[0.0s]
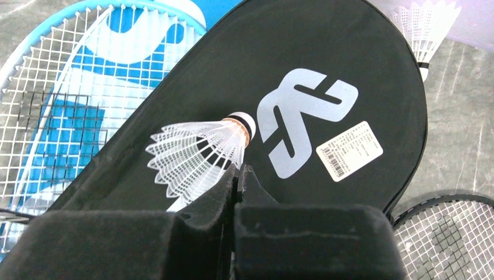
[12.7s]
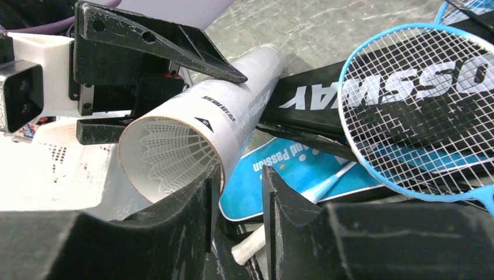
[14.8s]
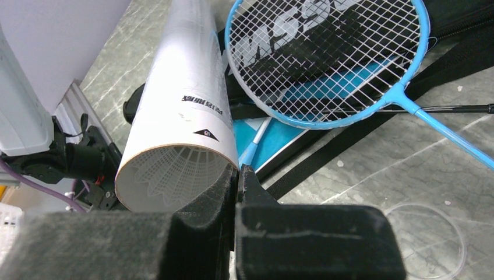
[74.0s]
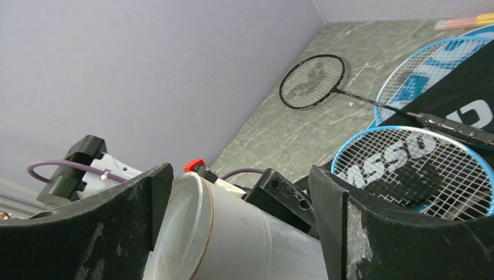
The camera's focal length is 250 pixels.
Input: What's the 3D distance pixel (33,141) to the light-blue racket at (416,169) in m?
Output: 0.856
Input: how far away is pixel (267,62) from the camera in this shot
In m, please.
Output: 0.857
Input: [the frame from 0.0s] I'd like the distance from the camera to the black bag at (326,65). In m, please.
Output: 0.237
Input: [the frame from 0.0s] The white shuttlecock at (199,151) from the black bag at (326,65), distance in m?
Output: 0.144
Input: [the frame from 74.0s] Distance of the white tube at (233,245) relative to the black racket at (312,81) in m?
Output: 0.706
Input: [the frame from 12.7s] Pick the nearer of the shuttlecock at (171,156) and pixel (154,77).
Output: shuttlecock at (171,156)
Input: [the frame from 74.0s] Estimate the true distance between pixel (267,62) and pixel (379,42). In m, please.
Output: 0.342
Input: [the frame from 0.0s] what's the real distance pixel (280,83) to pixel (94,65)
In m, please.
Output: 0.156
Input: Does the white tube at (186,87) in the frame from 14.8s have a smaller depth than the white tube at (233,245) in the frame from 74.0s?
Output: No
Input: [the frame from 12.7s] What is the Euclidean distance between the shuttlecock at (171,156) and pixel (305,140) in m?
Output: 0.246
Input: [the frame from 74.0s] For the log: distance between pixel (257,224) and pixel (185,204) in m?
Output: 0.041
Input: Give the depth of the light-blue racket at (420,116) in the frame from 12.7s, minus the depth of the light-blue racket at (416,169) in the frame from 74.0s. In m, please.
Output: -0.093
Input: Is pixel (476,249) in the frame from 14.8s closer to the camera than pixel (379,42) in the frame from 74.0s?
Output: Yes
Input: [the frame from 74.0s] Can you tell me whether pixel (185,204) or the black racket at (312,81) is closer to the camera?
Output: pixel (185,204)
